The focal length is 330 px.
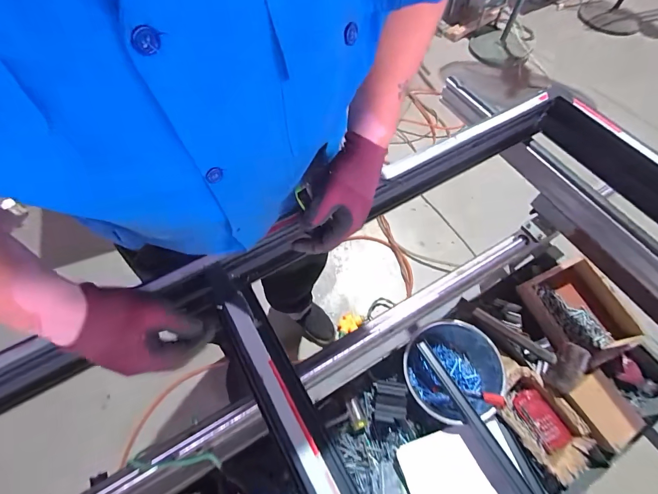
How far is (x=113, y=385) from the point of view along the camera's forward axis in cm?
130.1

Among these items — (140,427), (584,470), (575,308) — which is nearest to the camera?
(584,470)

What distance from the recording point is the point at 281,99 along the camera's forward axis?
25.0cm

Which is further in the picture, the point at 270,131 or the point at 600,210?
the point at 600,210

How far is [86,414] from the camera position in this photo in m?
1.227

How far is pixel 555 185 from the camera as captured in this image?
0.683 meters

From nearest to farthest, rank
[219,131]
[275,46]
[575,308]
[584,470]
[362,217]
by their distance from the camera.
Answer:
[275,46] < [219,131] < [362,217] < [584,470] < [575,308]

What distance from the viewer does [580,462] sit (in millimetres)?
670

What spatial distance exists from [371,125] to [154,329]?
330mm

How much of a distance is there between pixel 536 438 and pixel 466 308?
0.974 feet

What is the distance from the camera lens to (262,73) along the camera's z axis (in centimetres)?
22.4

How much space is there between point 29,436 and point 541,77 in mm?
3351

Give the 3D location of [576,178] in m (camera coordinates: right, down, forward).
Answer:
(0.500, -0.139, 0.659)

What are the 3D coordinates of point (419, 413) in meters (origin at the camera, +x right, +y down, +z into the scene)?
(0.207, 0.379, 0.743)

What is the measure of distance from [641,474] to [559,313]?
65.6 centimetres

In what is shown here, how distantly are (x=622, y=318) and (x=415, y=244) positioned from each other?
99.3cm

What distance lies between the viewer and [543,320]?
78.2 centimetres

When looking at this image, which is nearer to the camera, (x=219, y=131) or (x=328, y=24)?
(x=328, y=24)

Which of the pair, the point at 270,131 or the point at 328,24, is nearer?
the point at 328,24

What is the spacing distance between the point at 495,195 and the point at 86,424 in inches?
77.28

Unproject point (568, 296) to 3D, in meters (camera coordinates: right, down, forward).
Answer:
(0.620, 0.129, 0.845)

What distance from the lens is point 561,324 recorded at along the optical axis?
78.1 centimetres

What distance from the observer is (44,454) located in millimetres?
1328
